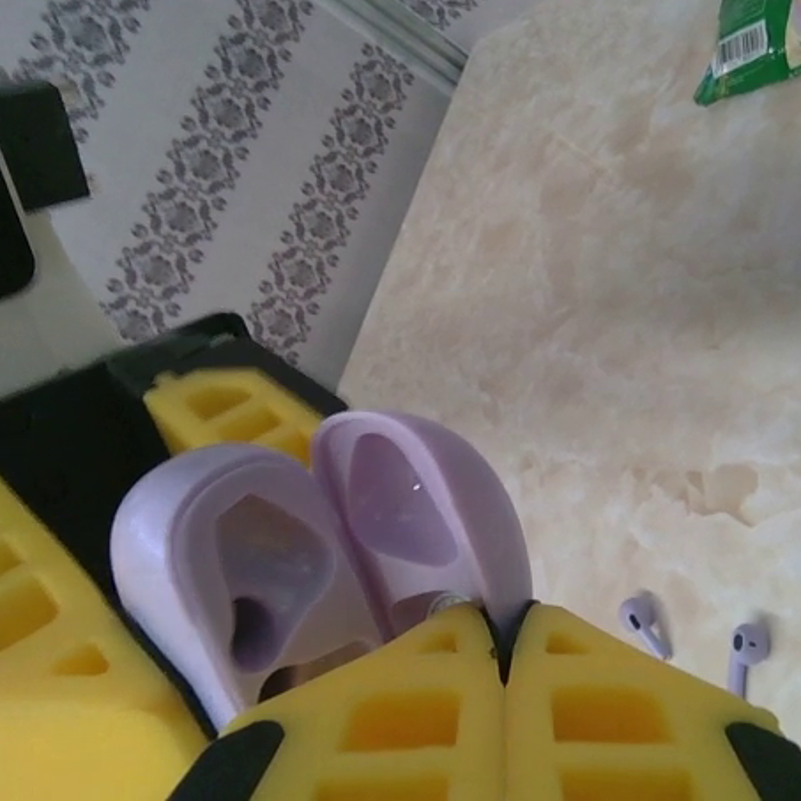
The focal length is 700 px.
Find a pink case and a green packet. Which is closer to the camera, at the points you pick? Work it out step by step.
Pink case: pixel (266, 570), depth ≈ 8.9 cm
Green packet: pixel (796, 9), depth ≈ 35.8 cm
Comparison: 8.9 < 35.8
Answer: pink case
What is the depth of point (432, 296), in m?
0.646
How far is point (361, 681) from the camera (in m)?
0.071
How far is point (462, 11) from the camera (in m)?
0.751
